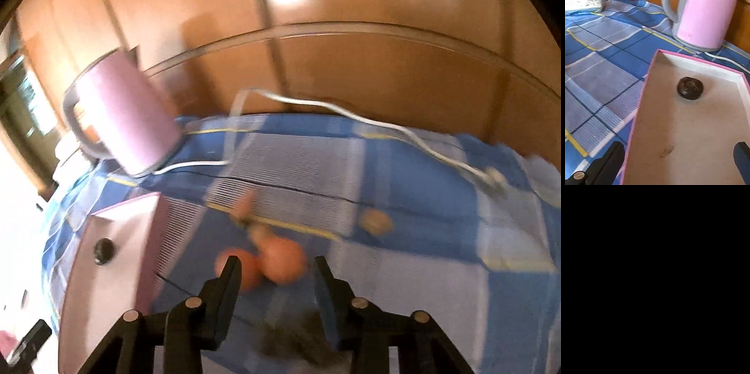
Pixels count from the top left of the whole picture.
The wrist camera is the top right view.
width of the single dark round fruit located at 690,88 in scene	4 cm.
the blue checked cloth located at 565,80 ↔ the pink kettle located at 705,5 distance	33 cm.
nearer the camera, the single dark round fruit located at 690,88 or the pink kettle located at 705,5	The single dark round fruit.
the blue checked cloth located at 565,80 camera distance	22 cm.
